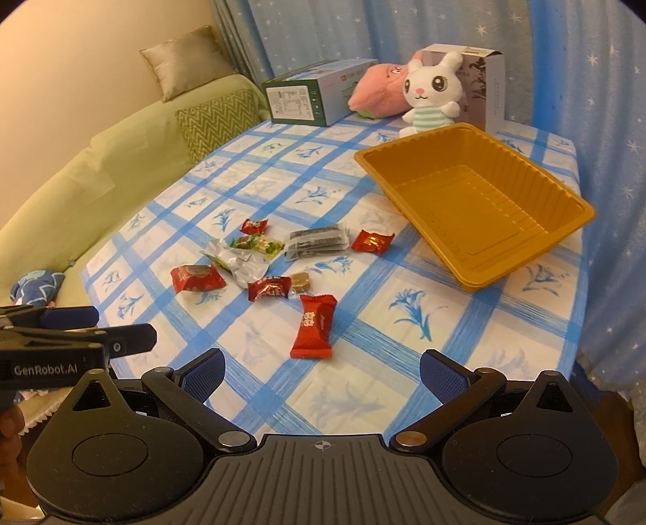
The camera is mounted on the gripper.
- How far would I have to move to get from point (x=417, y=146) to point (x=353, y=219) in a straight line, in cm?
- roughly 15.5 centimetres
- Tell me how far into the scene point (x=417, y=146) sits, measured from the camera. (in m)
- roughly 0.412 metres
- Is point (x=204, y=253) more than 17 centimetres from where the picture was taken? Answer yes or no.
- yes
